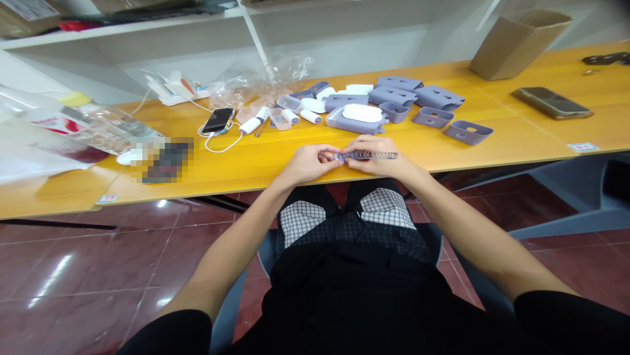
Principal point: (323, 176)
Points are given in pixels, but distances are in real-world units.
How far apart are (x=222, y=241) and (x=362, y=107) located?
1.463ft

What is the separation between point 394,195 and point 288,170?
35.3 cm

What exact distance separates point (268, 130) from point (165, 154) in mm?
262

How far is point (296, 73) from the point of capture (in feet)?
1.736

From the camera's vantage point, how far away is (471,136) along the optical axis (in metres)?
0.338

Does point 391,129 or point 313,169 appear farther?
point 391,129

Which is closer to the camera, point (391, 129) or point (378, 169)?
point (378, 169)

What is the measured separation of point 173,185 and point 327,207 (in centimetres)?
43.8

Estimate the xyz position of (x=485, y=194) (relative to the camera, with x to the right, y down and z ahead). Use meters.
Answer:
(1.125, 0.170, 1.094)

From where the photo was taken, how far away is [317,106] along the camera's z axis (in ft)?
1.525

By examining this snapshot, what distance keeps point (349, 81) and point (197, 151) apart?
0.537 metres

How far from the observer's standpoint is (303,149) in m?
0.284

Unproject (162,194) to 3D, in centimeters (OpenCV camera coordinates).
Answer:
(-37.7, 5.7, 36.8)

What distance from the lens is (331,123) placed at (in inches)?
15.81

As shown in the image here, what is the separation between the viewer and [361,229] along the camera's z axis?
384 mm

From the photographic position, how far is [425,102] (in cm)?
42.3

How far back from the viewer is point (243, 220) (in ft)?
0.870

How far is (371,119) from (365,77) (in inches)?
10.69

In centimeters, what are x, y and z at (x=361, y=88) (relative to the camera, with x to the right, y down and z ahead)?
(11.5, -35.7, 48.6)

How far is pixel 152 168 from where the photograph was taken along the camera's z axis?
1.225 feet
